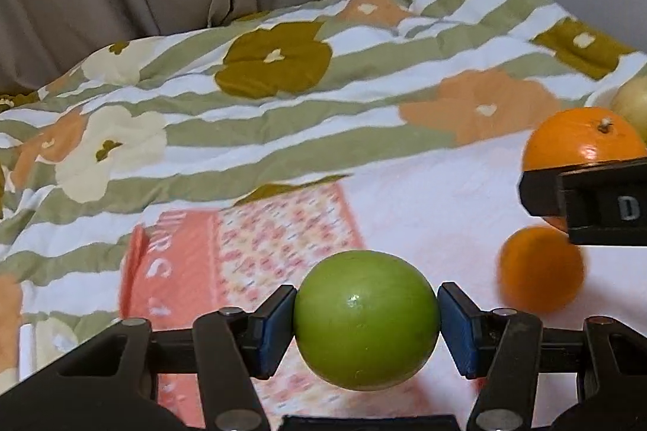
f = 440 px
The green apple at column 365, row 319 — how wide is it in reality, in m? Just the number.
0.046
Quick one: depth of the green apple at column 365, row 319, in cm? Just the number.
12.5
